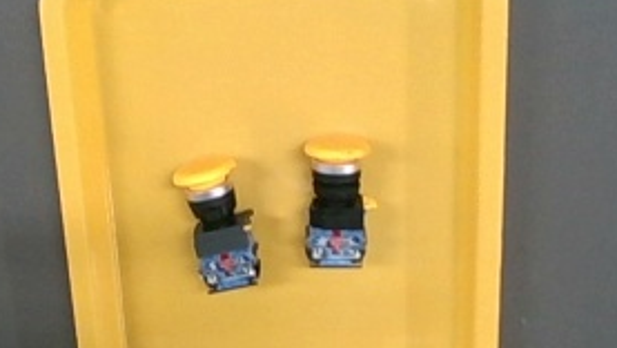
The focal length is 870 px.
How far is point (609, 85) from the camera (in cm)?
51.0
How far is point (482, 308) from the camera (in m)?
0.528
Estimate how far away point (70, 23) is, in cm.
50.0
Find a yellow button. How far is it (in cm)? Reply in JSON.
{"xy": [206, 172], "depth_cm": 51.0}
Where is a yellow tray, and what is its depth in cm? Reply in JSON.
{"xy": [230, 45], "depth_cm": 52.1}
